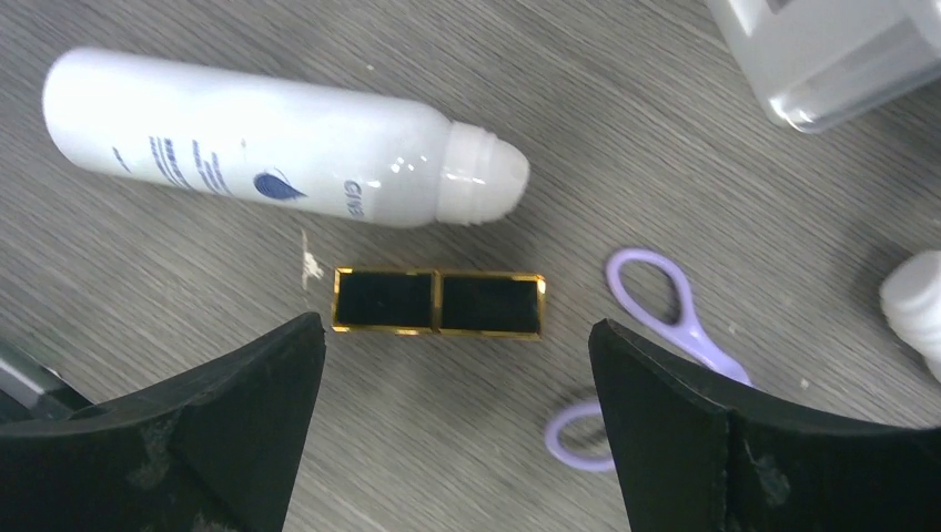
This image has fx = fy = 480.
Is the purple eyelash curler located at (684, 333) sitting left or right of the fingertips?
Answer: Right.
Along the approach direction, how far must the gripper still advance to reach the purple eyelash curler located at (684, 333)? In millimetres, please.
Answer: About 14 mm.
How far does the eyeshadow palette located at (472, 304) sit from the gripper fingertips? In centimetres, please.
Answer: About 2.1 cm.
